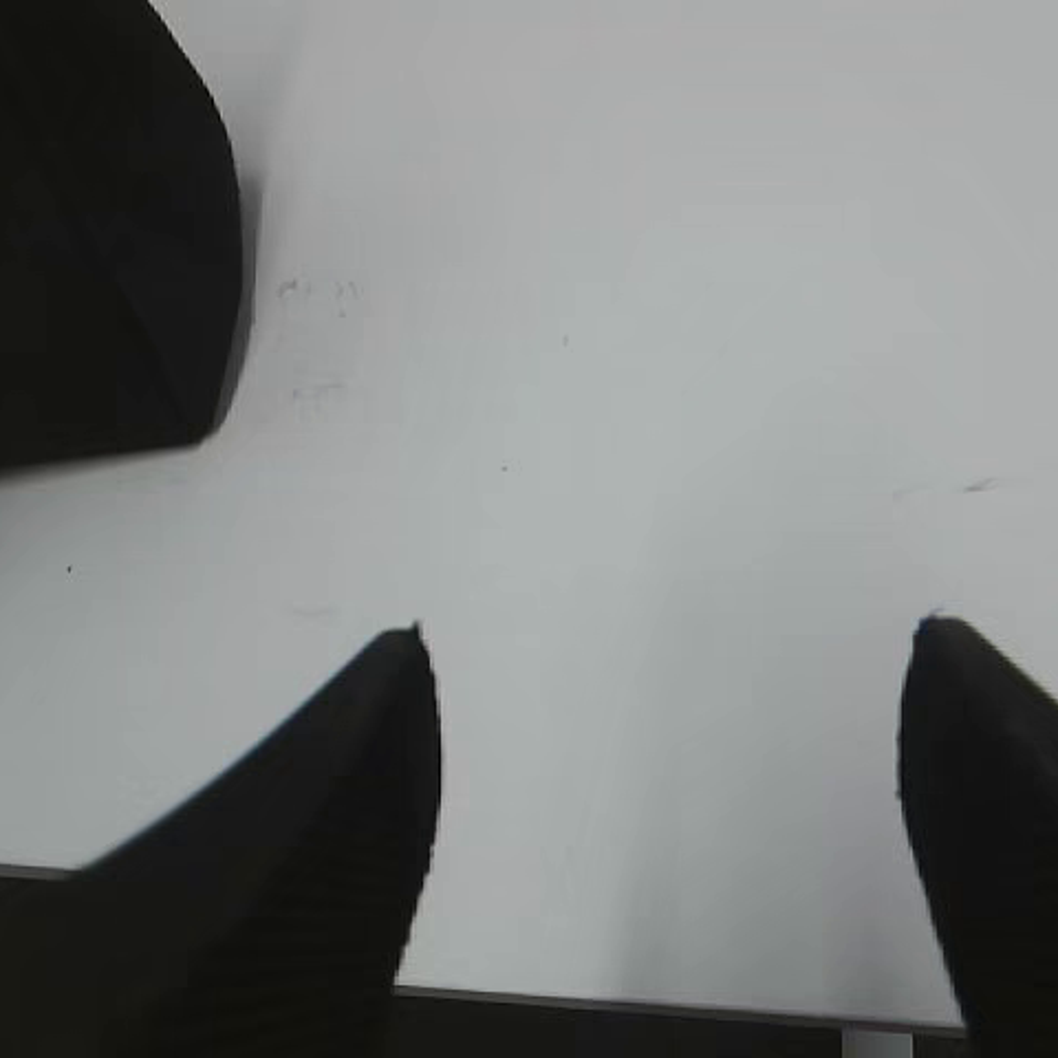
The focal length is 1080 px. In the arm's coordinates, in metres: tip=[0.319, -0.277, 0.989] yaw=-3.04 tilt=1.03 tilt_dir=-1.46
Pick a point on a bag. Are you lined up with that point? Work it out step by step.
Bag: at (87, 223)
Spot straight below the gripper: (674, 1020)
Error right in the picture ~ -0.174 m
Error up in the picture ~ 0.208 m
Picture right, in the arm's axes = (cos(yaw), sin(yaw)) = (cos(-3.04), sin(-3.04)) = (-0.995, -0.101)
Picture up, in the arm's axes = (-sin(yaw), cos(yaw)) = (0.101, -0.995)
Move = error right * picture right + error up * picture up = -0.174 * (-0.995, -0.101) + 0.208 * (0.101, -0.995) = (0.194, -0.189) m
New position = tip + move = (0.319, -0.277) + (0.194, -0.189) = (0.513, -0.466) m
Length of the move = sqrt(0.194**2 + (-0.189)**2) = 0.271 m
Lined up (within 0.02 m)? 0.271 >= 0.02, so no
